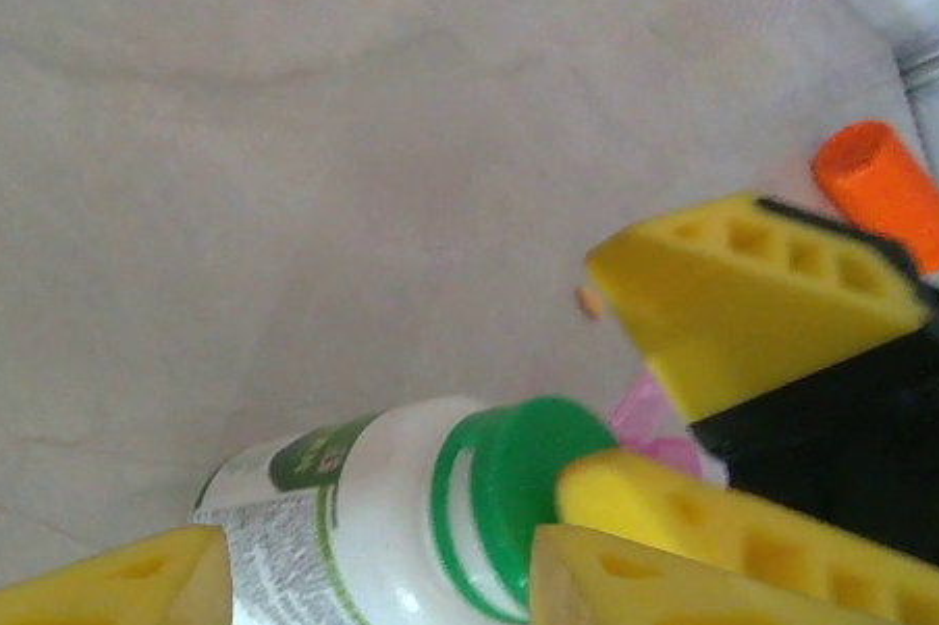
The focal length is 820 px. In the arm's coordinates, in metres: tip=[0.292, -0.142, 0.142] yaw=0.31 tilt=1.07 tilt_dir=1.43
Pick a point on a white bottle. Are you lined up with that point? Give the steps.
White bottle: pixel (345, 538)
Spot straight below the gripper: (25, 615)
Offset right in the picture ≈ 0.035 m
Offset up in the picture ≈ 0.012 m
Picture right, in the arm's axes = (cos(yaw), sin(yaw)) = (cos(0.31), sin(0.31)) = (0.952, 0.305)
Picture up, in the arm's axes = (-sin(yaw), cos(yaw)) = (-0.305, 0.952)
Move = offset right × picture right + offset up × picture up = 0.035 × (0.952, 0.305) + 0.012 × (-0.305, 0.952) = (0.030, 0.022) m
Goal = tip + move = (0.292, -0.142) + (0.030, 0.022) = (0.322, -0.120) m
Distance to move = √(0.030² + 0.022²) = 0.037 m
Lined up (within 0.02 m)? 0.037 ≥ 0.02, so no
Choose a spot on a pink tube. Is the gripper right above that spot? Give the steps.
Pink tube: pixel (649, 422)
Spot straight below the gripper: (25, 615)
Offset right in the picture ≈ 0.237 m
Offset up in the picture ≈ 0.080 m
Picture right, in the arm's axes = (cos(yaw), sin(yaw)) = (cos(0.31), sin(0.31)) = (0.952, 0.305)
Picture up, in the arm's axes = (-sin(yaw), cos(yaw)) = (-0.305, 0.952)
Move = offset right × picture right + offset up × picture up = 0.237 × (0.952, 0.305) + 0.080 × (-0.305, 0.952) = (0.201, 0.148) m
Goal = tip + move = (0.292, -0.142) + (0.201, 0.148) = (0.493, 0.006) m
Distance to move = √(0.201² + 0.148²) = 0.250 m
Lined up (within 0.02 m)? 0.250 ≥ 0.02, so no
